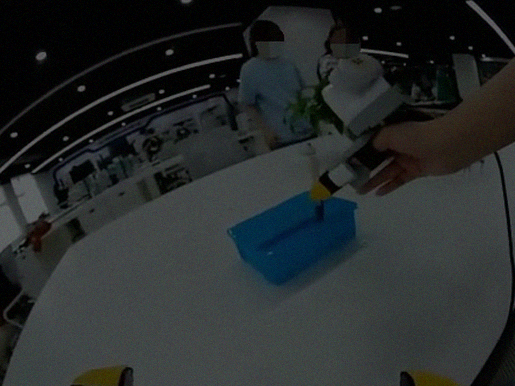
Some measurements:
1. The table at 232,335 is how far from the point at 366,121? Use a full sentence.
Taking depth into account, the point at 366,121 and the table at 232,335 are 27 centimeters apart.
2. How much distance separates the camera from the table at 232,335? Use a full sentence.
Along the camera's viewing axis, the table at 232,335 is 24 centimeters out.
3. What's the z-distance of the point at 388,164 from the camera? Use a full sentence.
In this image, the depth of the point at 388,164 is roughly 27 centimeters.
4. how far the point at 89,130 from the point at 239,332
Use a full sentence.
The point at 89,130 and the point at 239,332 are 594 centimeters apart.
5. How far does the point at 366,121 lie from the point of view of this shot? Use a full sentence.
The camera sees the point at 366,121 at a depth of 23 centimeters.
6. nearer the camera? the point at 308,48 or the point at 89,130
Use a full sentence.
Comparing how far the point at 308,48 and the point at 89,130 are from the camera, the nearer is the point at 308,48.
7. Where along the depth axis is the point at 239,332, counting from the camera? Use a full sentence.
The point at 239,332 sits 25 centimeters from the camera.
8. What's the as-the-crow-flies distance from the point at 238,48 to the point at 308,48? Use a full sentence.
distance from the point at 238,48 to the point at 308,48 is roughly 209 centimeters
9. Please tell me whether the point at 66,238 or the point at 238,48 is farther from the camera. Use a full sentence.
Of the point at 66,238 and the point at 238,48, the one farther from the camera is the point at 238,48.
